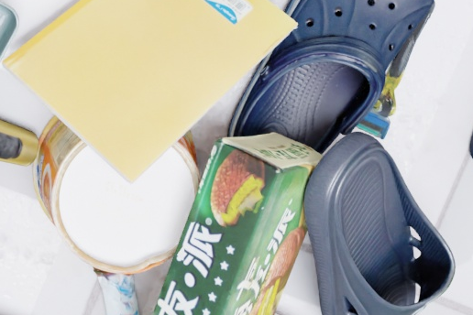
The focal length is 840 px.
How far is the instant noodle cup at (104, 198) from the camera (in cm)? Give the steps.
Edge pixels: (35, 176), (199, 176)
Real size ≈ 13.9 cm
Apparent size = 199 - 35 = 164 px
Distance from the camera = focal length * real size / apparent size = 840 * 13.9 / 164 = 71.2 cm
